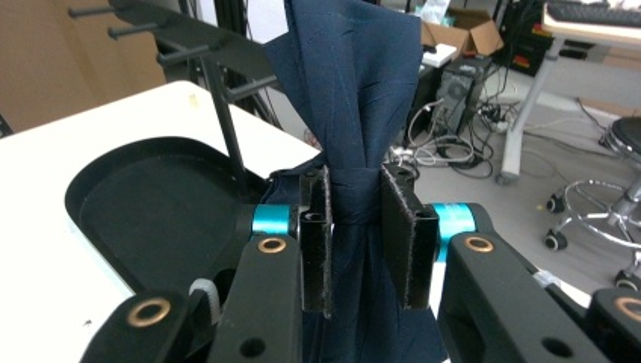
Operator: Out of the bunched navy cloth and point (561,242), which is closer in? Answer in JSON.
Robot: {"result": "bunched navy cloth"}
Operator: From where this photo was taken, how far away is point (481,18)? Use m. Answer in JSON.
Robot: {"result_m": 2.27}
